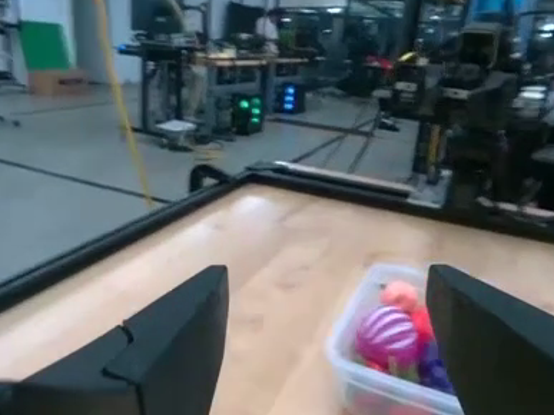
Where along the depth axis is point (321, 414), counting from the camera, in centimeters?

32.7

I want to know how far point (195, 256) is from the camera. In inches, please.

21.4

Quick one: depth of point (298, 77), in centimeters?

477.2

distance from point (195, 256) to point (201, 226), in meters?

0.091

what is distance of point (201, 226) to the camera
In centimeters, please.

63.0

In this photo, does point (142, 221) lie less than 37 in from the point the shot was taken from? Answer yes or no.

yes

